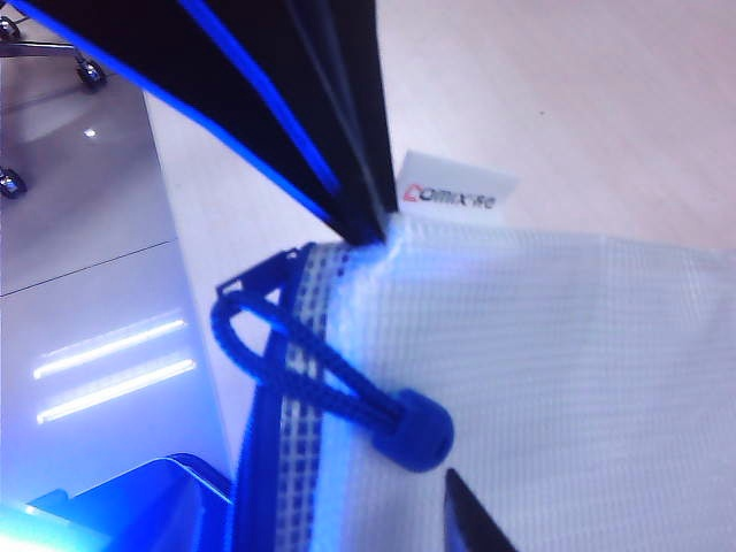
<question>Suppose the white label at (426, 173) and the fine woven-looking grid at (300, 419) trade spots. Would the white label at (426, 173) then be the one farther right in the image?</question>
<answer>no</answer>
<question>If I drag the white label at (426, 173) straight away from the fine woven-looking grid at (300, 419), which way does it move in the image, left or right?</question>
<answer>right</answer>
